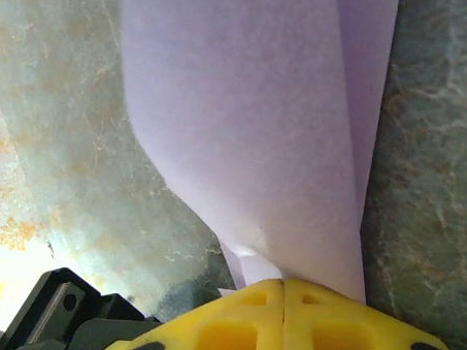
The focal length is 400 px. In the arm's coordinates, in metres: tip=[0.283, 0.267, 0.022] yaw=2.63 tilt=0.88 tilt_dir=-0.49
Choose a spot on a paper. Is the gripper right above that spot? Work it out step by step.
Paper: pixel (260, 8)
Where the gripper would land: (304, 288)
Offset right in the image ≈ 0.000 m
Offset up in the image ≈ 0.064 m
Image right, in the arm's axes = (cos(yaw), sin(yaw)) = (cos(2.63), sin(2.63)) = (-0.872, 0.490)
Image up, in the arm's axes = (-sin(yaw), cos(yaw)) = (-0.490, -0.872)
Move = offset right × image right + offset up × image up = 0.000 × (-0.872, 0.490) + 0.064 × (-0.490, -0.872) = (-0.031, -0.056) m
New position = tip + move = (0.283, 0.267) + (-0.031, -0.056) = (0.252, 0.211) m
Distance to move = √((-0.031)² + (-0.056)²) = 0.064 m
Lined up (within 0.02 m)? 0.064 ≥ 0.02, so no
